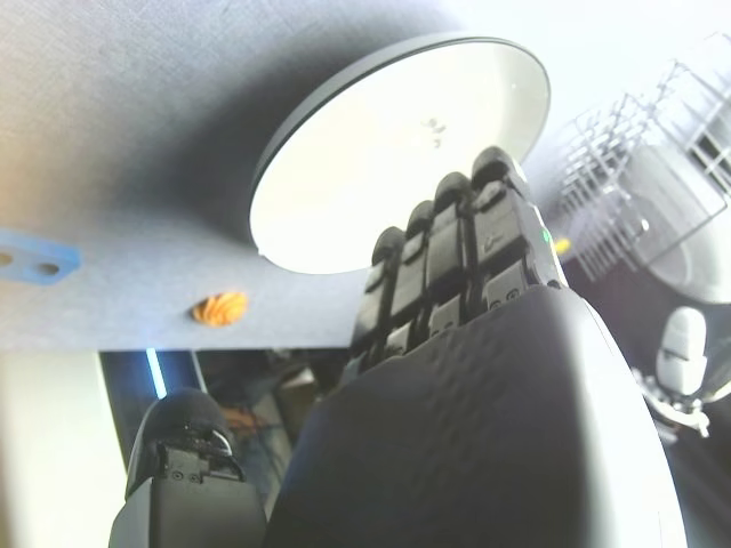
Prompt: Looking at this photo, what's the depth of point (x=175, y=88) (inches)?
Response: 5.7 inches

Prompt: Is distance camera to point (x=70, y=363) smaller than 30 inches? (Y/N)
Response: Y

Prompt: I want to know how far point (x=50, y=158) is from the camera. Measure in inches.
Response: 5.6 inches

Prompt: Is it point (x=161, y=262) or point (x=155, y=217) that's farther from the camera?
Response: point (x=161, y=262)

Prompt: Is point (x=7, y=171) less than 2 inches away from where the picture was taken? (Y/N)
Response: N

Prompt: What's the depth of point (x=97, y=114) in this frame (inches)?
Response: 5.4 inches

